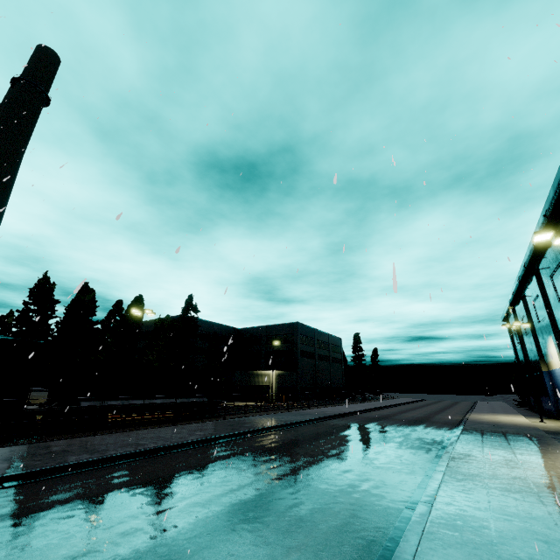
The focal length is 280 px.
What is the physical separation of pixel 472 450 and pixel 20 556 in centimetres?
1744

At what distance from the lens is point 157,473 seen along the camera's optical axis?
1042 centimetres

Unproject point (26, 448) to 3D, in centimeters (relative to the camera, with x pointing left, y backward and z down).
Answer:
(1150, -1271, 765)

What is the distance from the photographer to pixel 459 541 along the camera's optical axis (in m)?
5.71

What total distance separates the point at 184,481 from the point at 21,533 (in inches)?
174

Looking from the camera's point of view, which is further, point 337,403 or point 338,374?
point 338,374

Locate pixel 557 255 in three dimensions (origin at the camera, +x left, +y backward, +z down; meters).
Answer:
(-23.02, -23.20, -2.07)

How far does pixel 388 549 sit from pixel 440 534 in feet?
4.11

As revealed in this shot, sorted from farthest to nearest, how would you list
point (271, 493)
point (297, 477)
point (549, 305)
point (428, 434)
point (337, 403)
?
point (337, 403) → point (549, 305) → point (428, 434) → point (297, 477) → point (271, 493)

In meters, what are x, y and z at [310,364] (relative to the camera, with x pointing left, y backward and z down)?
(-6.45, -59.81, 18.04)

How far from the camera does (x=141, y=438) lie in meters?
15.4

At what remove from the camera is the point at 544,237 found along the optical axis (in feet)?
43.1

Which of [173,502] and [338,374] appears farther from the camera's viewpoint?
[338,374]

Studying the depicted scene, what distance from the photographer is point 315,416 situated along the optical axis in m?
28.4

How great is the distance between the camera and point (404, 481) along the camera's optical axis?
33.1 feet

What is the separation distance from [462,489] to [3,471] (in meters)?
15.0

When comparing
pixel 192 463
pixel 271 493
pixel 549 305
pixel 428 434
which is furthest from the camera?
pixel 549 305

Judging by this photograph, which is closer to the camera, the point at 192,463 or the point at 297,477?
the point at 297,477

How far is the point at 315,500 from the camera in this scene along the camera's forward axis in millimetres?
8320

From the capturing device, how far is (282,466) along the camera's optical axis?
38.1 ft

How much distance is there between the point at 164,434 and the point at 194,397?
23.7ft

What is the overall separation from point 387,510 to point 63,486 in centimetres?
1002

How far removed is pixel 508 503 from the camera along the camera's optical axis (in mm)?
7652
